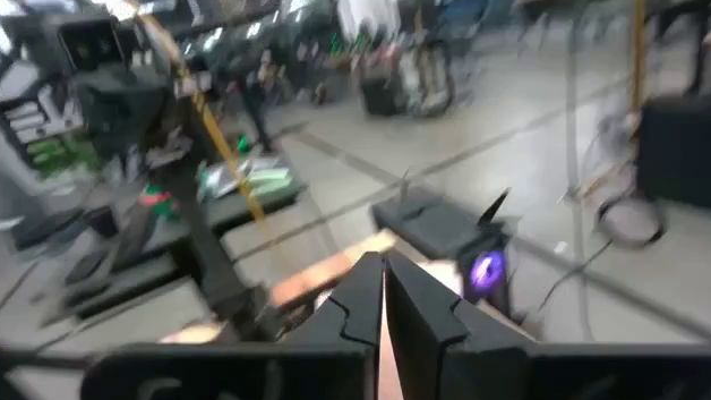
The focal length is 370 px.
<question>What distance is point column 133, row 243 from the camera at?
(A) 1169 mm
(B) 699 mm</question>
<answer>A</answer>
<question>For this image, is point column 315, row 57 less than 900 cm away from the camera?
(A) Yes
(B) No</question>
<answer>A</answer>
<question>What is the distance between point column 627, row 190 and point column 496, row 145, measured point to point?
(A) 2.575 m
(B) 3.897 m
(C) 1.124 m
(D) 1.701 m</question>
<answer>C</answer>
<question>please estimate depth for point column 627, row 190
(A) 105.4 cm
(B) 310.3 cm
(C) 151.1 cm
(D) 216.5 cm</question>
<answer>D</answer>
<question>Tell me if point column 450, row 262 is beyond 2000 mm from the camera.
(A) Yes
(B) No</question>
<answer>B</answer>
